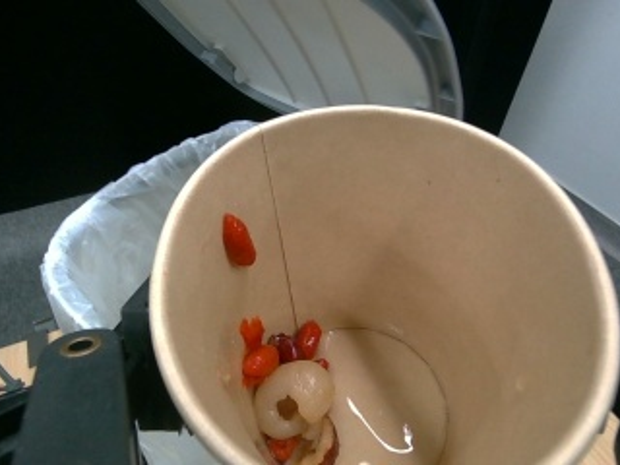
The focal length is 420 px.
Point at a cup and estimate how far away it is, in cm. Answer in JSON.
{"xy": [450, 241], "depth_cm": 11.5}
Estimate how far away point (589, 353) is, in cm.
6.6
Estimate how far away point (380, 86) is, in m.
0.224
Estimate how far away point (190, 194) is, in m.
0.081
